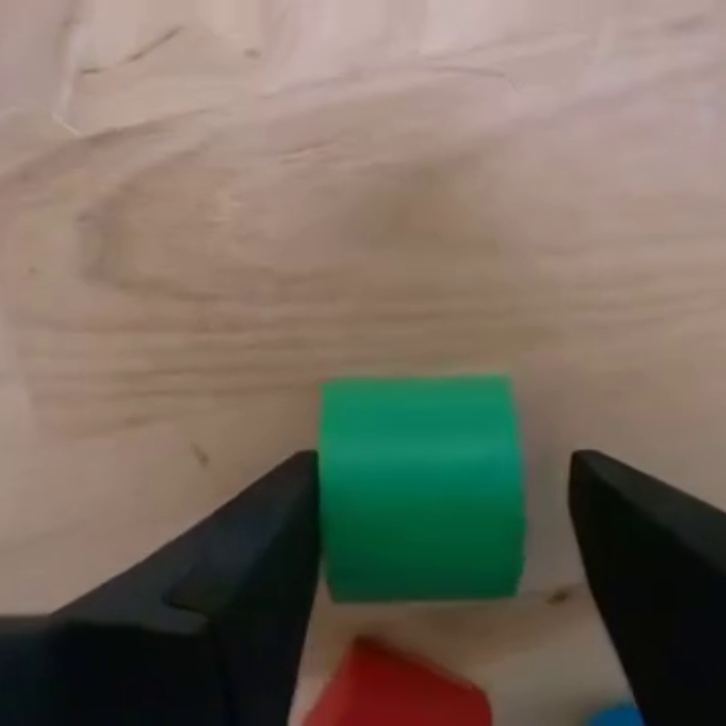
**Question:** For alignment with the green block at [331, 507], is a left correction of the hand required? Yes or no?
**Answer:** yes

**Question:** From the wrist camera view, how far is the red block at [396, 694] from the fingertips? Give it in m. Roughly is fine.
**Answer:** approx 0.04 m

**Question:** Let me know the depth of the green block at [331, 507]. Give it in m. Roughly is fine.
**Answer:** Estimated at 0.10 m.

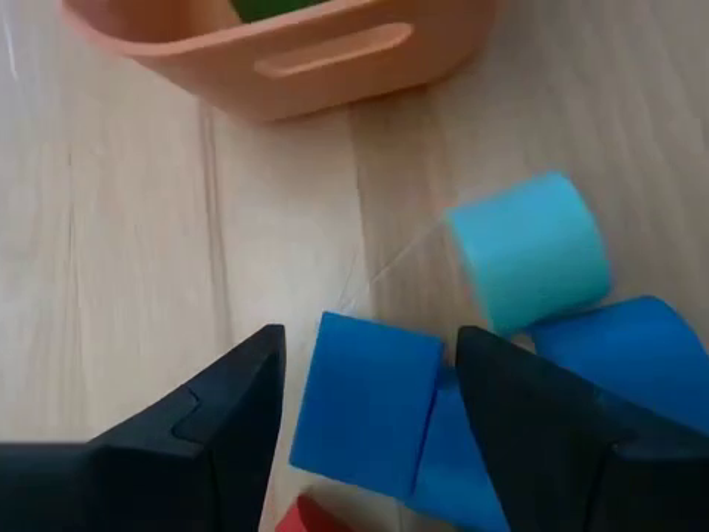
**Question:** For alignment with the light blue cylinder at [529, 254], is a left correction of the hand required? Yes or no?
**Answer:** no

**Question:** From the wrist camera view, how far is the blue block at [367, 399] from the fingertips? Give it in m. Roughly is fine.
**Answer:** approx 0.01 m

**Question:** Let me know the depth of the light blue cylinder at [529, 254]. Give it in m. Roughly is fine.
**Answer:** Estimated at 0.11 m.

